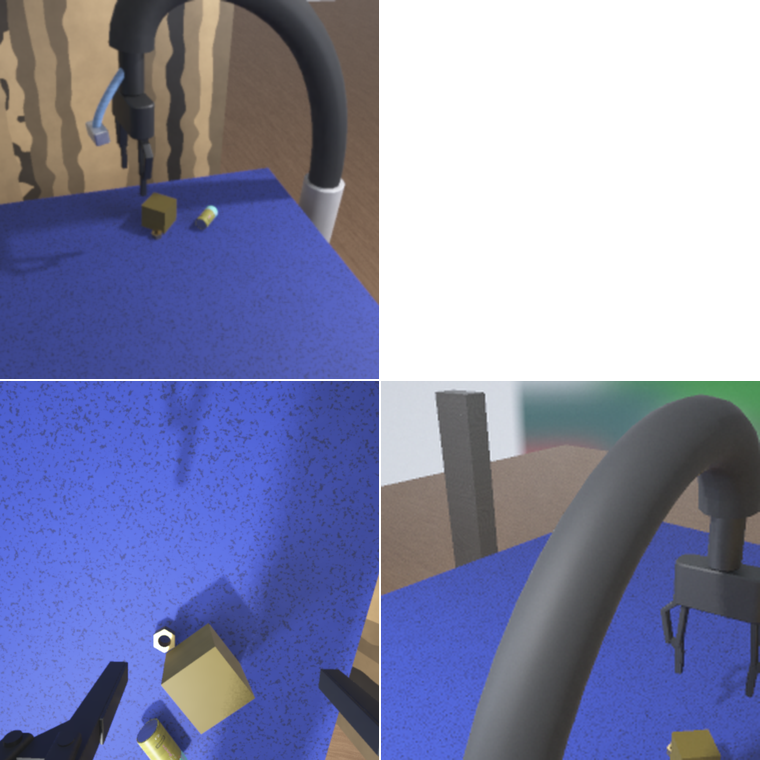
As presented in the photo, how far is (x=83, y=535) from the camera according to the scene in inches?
8.68

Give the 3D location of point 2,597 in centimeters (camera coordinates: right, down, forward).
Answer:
(-18.1, 2.5, 22.6)

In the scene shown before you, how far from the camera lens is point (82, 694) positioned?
0.241 m

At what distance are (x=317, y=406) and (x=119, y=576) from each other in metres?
0.227

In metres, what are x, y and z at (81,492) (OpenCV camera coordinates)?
(-0.098, -0.071, 0.215)

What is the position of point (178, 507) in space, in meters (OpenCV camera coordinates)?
(-0.010, -0.057, 0.219)

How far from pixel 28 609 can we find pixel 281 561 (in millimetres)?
243

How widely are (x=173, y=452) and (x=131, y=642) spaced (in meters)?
0.180

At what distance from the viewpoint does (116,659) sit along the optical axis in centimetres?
23.7

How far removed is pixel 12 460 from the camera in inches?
8.28

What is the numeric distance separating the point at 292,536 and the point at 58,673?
0.260 metres

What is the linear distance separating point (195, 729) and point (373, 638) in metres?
0.592

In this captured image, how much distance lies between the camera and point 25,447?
0.686 ft

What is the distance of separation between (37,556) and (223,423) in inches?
8.14

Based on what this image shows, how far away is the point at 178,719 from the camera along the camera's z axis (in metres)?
0.246

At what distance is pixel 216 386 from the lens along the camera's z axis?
0.206 m

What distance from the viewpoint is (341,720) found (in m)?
0.686

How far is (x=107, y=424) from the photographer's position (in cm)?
20.8
